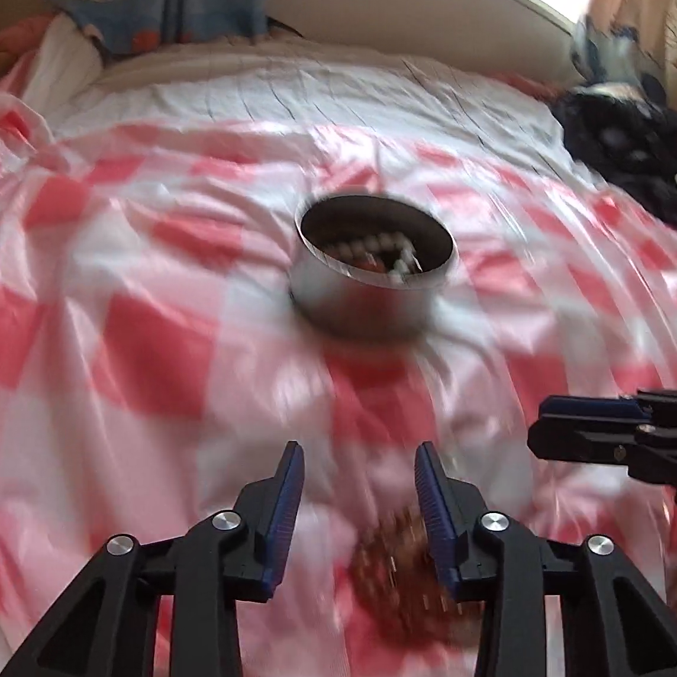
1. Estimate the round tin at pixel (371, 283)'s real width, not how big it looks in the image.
roughly 9 cm
